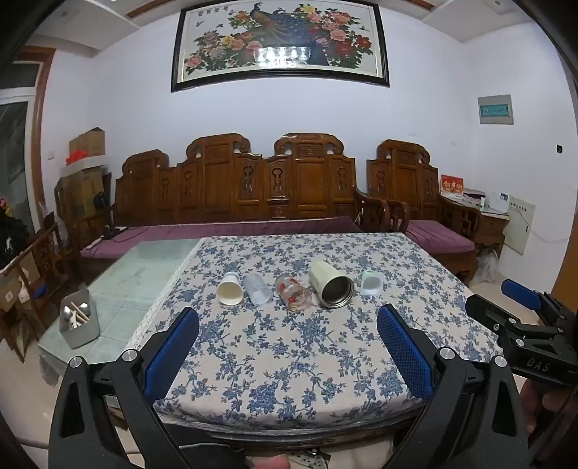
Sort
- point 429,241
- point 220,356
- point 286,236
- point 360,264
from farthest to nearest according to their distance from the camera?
point 429,241
point 286,236
point 360,264
point 220,356

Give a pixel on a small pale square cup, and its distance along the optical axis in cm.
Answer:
(371,283), 57.3 cm

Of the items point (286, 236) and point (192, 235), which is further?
point (192, 235)

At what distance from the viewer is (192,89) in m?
1.364

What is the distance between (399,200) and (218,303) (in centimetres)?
161.4

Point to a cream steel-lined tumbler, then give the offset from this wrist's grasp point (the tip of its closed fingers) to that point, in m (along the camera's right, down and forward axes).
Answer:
(331,284), offset (0.108, 0.065, 0.423)

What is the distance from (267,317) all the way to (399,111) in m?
1.876

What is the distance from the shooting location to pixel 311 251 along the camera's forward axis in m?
0.848

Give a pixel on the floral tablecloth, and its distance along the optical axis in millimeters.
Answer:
(289, 346), 428 millimeters

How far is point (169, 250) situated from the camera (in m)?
0.890

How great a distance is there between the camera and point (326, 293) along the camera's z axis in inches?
21.67

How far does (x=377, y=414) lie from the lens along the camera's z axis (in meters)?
0.296

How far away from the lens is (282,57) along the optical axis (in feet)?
4.244

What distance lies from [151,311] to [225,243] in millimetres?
490

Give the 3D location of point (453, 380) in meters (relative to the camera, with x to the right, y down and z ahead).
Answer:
(0.056, 0.046, 0.049)

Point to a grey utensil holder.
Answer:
(78, 321)

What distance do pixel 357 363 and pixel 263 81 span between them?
1.841 meters

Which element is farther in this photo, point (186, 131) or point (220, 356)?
point (186, 131)

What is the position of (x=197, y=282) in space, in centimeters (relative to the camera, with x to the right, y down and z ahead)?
(-28.9, 11.7, 65.5)

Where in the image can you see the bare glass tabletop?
[145,274]

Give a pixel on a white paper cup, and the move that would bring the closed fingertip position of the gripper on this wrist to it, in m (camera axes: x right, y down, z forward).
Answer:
(229,289), offset (-0.150, 0.079, 0.415)

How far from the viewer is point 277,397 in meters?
0.316

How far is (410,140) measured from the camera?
1.530 meters
